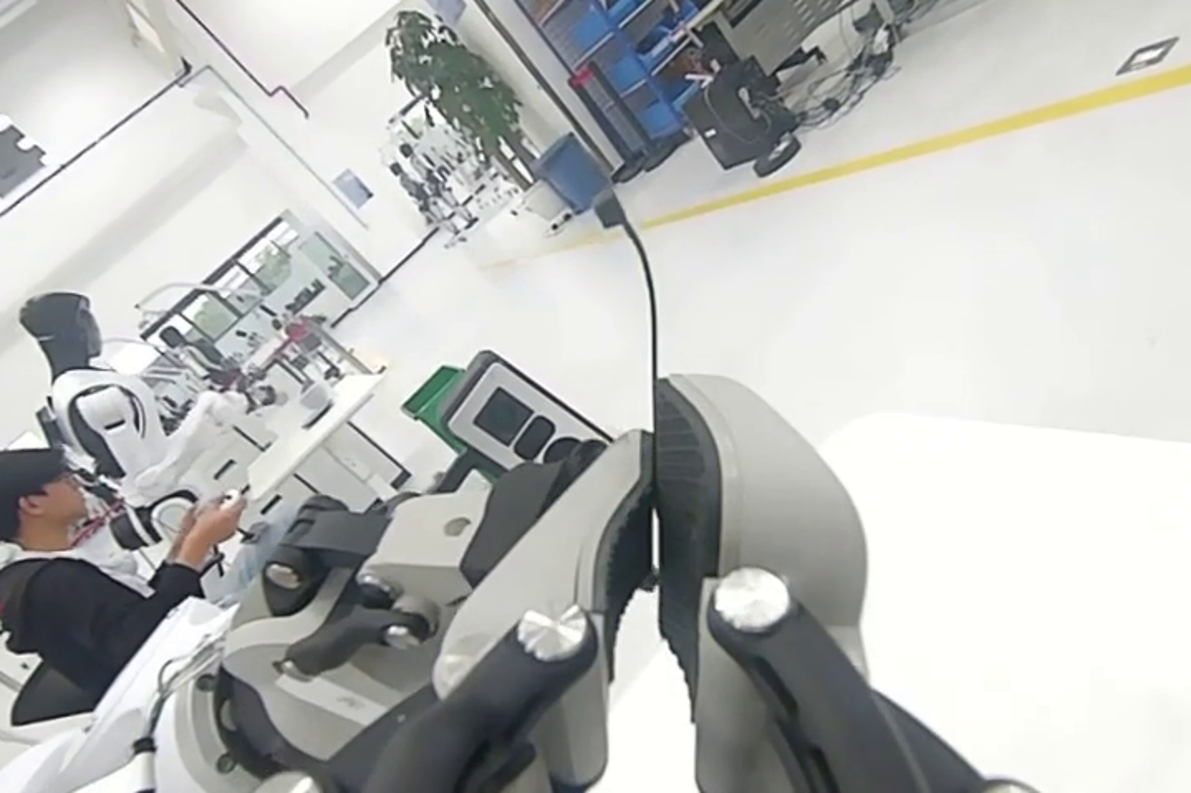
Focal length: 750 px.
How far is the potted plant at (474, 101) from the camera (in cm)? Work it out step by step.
Physical size ≈ 121.7 cm
Opposite edges: (391, 25), (526, 148)
Size in the image = sqrt((526 - 391)^2 + (148 - 25)^2) = 183 px
Distance from the camera = focal length * physical size / size in the image = 750 * 121.7 / 183 = 498.8 cm
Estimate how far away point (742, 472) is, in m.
0.101
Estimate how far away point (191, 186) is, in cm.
566.3
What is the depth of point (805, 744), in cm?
7.4
